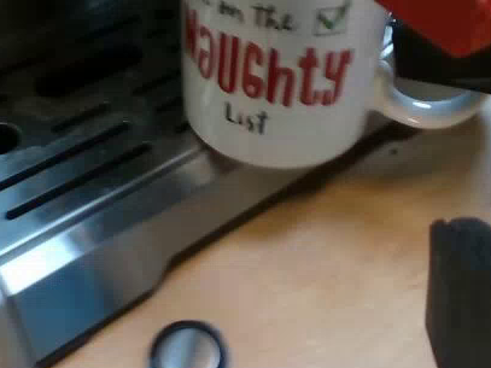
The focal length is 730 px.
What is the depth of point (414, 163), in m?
0.375
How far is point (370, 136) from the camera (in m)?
0.389
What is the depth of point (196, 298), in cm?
31.2
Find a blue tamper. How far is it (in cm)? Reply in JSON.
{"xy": [186, 356], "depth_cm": 21.8}
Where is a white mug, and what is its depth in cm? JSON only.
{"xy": [278, 72], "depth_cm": 25.6}
